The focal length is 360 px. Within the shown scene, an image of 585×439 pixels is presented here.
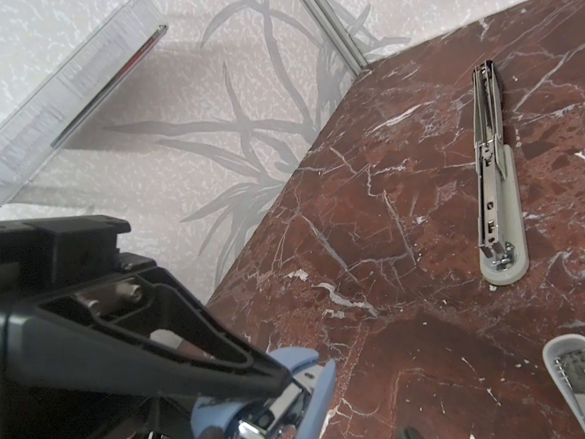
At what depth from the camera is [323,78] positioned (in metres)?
0.837

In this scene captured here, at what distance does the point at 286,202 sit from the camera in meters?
0.689

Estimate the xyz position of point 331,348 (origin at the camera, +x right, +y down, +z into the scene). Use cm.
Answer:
(4.3, 13.4, 38.9)

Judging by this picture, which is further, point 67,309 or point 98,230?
point 98,230

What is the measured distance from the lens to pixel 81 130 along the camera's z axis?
621 mm

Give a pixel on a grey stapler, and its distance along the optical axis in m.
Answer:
(494,203), 0.314 m

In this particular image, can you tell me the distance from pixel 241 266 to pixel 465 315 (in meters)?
0.436

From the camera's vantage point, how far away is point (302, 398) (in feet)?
0.403

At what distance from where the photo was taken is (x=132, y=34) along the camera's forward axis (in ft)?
1.847

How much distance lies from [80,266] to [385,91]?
636 mm

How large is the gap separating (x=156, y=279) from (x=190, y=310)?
0.085 feet

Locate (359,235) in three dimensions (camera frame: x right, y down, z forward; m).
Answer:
(0.088, 0.021, 0.470)

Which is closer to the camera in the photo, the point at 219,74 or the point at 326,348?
the point at 326,348

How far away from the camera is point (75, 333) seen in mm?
103

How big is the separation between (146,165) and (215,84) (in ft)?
0.654

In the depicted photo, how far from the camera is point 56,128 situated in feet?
1.774

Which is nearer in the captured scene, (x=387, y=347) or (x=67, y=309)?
(x=67, y=309)

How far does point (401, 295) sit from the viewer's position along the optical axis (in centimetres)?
36.3
